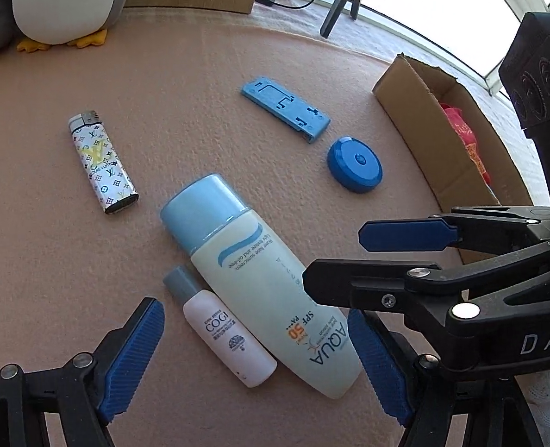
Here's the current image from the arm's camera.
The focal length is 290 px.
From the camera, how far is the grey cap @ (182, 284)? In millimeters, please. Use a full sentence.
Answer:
Along the camera's viewing axis, the grey cap @ (182, 284) is 136 mm out.
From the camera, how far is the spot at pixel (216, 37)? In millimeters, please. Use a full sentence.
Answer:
Along the camera's viewing axis, the spot at pixel (216, 37) is 255 mm out.
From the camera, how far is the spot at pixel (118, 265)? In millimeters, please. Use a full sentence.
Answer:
Along the camera's viewing axis, the spot at pixel (118, 265) is 136 mm out.
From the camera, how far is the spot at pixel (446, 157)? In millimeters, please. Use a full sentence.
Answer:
Along the camera's viewing axis, the spot at pixel (446, 157) is 240 mm out.
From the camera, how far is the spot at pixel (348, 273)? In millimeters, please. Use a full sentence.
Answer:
Along the camera's viewing axis, the spot at pixel (348, 273) is 104 mm out.
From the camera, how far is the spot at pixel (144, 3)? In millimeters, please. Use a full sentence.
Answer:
Along the camera's viewing axis, the spot at pixel (144, 3) is 245 mm out.
